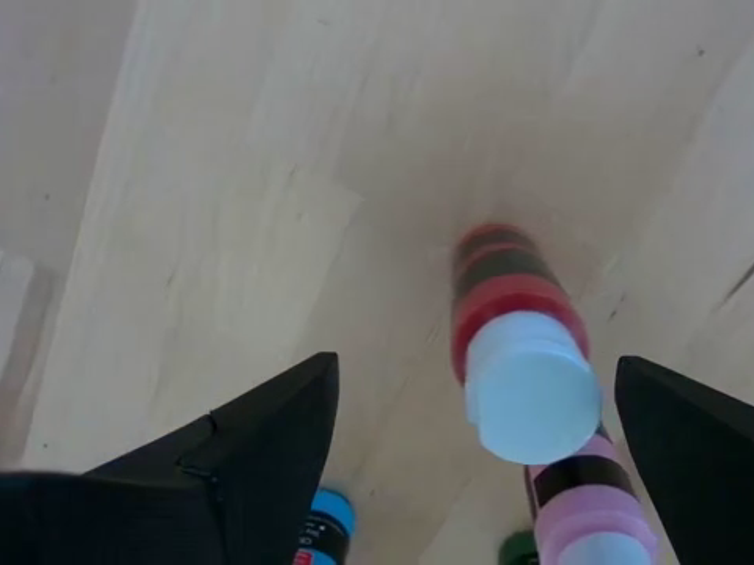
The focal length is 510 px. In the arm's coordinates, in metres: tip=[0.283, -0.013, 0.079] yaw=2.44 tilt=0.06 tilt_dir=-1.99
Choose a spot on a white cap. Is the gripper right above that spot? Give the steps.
White cap: at (527, 385)
Where the gripper would land: (475, 376)
Gap right in the picture ≈ 0.010 m
Gap up in the picture ≈ 0.002 m
Picture right, in the arm's axes = (cos(yaw), sin(yaw)) = (cos(2.44), sin(2.44)) = (-0.764, 0.645)
Picture up, in the arm's axes = (-sin(yaw), cos(yaw)) = (-0.645, -0.764)
Move = gap right × picture right + gap up × picture up = 0.010 × (-0.764, 0.645) + 0.002 × (-0.645, -0.764) = (-0.009, 0.005) m
Goal = tip + move = (0.283, -0.013) + (-0.009, 0.005) = (0.274, -0.008) m
Length of the move = √((-0.009)² + 0.005²) = 0.010 m
Lined up (within 0.02 m)? 0.010 < 0.02, so yes
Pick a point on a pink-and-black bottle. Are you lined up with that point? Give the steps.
Pink-and-black bottle: at (589, 503)
Where the gripper would land: (475, 376)
Gap right in the picture ≈ 0.035 m
Gap up in the picture ≈ -0.051 m
Picture right, in the arm's axes = (cos(yaw), sin(yaw)) = (cos(2.44), sin(2.44)) = (-0.764, 0.645)
Picture up, in the arm's axes = (-sin(yaw), cos(yaw)) = (-0.645, -0.764)
Move = gap right × picture right + gap up × picture up = 0.035 × (-0.764, 0.645) + (-0.051) × (-0.645, -0.764) = (0.006, 0.062) m
Goal = tip + move = (0.283, -0.013) + (0.006, 0.062) = (0.289, 0.049) m
Length of the move = √(0.006² + 0.062²) = 0.062 m
Lined up (within 0.02 m)? 0.062 ≥ 0.02, so no
